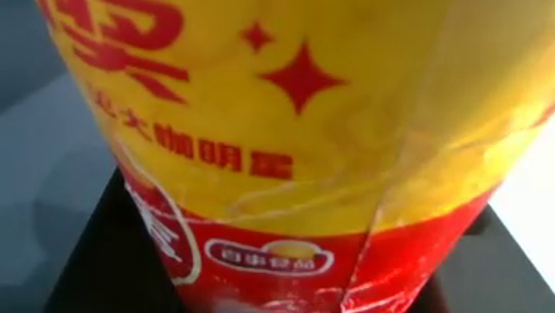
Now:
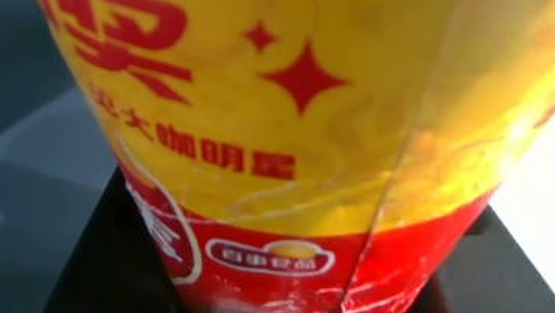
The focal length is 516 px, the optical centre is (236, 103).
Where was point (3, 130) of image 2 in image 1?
[0, 120]
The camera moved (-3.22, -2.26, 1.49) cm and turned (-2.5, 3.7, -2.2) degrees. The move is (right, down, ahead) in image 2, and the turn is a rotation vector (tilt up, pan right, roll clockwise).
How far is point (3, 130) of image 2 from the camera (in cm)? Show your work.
Match in image 1: (0, 120)
Lens distortion: small
Corrected for the turn = (0, 120) rotated by (2.5, -3.7, 2.2) degrees = (-42, 88)
Disparity in x = -42 − 3 = -45 px
Pixels from centre = -42 − 236 = -278 px
Depth = (focal length × move right − pixels from centre × move ahead) ÷ disparity = (516 × (-3.22) − (-278) × 1.49) ÷ (-45) = (-1661.52 − (-414.22)) ÷ (-45) = -1247.3 ÷ (-45) = 27.7 cm
